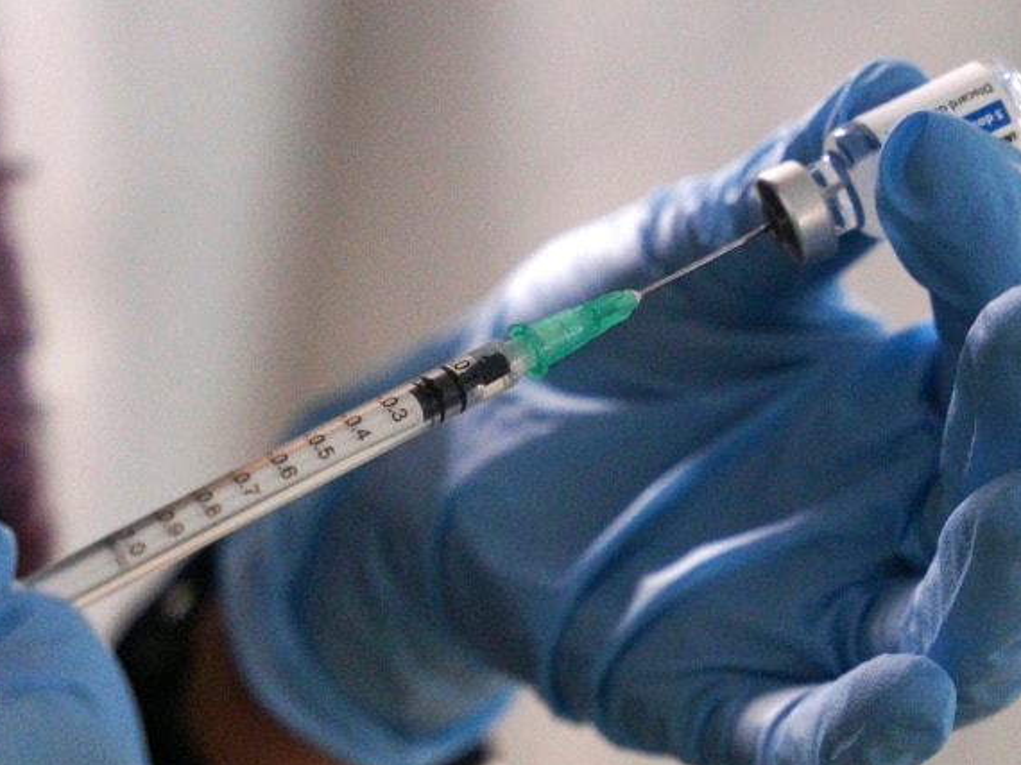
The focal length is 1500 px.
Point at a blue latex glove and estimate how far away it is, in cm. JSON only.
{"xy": [722, 497], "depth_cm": 21.4}
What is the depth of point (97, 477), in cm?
35.7
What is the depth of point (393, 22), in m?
0.37
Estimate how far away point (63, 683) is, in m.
0.17
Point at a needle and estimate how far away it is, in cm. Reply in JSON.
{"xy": [706, 258], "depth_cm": 19.3}
